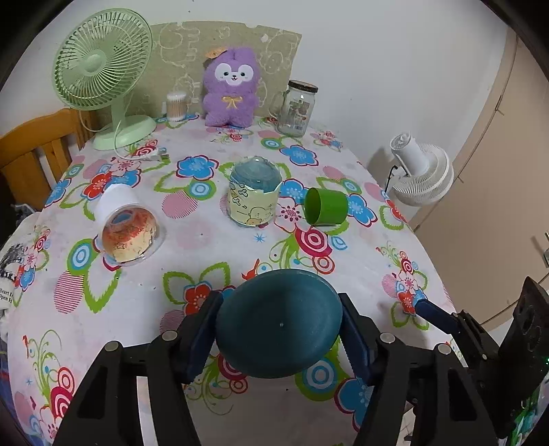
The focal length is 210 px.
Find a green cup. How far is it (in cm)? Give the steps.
Position in the image: (326, 207)
Endpoints: (325, 226), (327, 189)
Size in the image = sqrt((327 - 325)^2 + (226 - 189)^2) = 37 px
True size ≈ 5.2 cm
Distance = focal length * true size / size in the image = 210 * 5.2 / 37 = 29.5 cm
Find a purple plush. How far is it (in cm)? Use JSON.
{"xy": [230, 87], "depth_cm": 38.8}
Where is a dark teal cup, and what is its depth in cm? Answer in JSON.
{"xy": [278, 325], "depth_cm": 8.9}
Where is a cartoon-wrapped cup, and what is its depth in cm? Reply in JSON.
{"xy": [253, 196], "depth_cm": 23.1}
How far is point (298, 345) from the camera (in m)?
0.085
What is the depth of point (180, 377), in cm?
6.1
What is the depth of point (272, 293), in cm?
9.4
